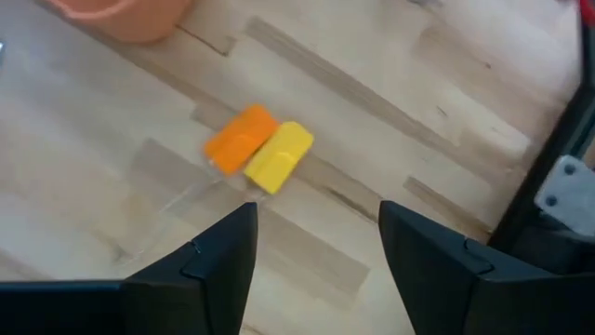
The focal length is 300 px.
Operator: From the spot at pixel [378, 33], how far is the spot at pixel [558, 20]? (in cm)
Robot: It comes to 16.9 cm.
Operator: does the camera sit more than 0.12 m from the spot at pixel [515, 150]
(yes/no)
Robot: yes
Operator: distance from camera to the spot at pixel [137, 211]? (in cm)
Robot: Maybe 24.6 cm.
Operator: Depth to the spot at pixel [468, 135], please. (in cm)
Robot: The camera is 26.7 cm from the spot at pixel [468, 135].
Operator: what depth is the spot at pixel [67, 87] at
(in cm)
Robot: Close to 23.8 cm.
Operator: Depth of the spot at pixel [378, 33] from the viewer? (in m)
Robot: Maybe 0.259 m.
